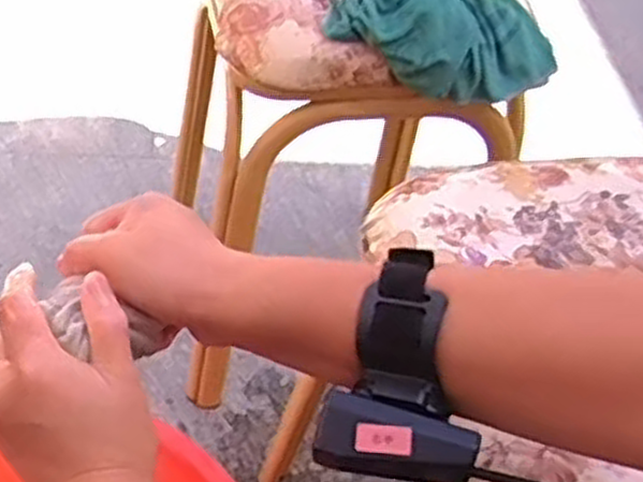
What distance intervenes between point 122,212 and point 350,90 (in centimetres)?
36.7

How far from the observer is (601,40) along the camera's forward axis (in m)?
1.720

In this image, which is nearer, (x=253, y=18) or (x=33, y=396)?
(x=33, y=396)

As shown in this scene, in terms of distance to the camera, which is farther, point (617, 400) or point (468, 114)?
point (468, 114)

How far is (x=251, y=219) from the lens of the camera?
843 mm

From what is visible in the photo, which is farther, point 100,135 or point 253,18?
point 100,135

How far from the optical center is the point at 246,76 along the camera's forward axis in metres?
0.765

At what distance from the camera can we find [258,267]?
1.326 feet

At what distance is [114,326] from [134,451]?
0.061 meters

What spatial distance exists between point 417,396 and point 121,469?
0.465ft

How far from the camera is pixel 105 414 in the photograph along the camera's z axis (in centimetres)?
38.4

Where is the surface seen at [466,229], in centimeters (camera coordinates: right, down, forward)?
(9.6, -0.7, 59.8)

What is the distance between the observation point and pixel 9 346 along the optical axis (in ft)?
1.269

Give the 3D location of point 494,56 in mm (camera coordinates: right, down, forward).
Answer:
(147, -161, 782)

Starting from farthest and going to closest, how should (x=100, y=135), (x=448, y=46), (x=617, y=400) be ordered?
(x=100, y=135), (x=448, y=46), (x=617, y=400)

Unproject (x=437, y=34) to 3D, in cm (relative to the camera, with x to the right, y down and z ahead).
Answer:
(9.5, -17.6, 75.7)

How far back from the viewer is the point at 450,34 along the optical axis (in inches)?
29.94

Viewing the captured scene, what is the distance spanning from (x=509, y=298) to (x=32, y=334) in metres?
0.217

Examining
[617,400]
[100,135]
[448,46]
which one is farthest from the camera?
[100,135]

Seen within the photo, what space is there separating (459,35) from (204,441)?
0.566m

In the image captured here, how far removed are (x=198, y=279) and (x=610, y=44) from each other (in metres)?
1.544

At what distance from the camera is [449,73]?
0.755 m

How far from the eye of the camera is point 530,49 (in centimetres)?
79.0
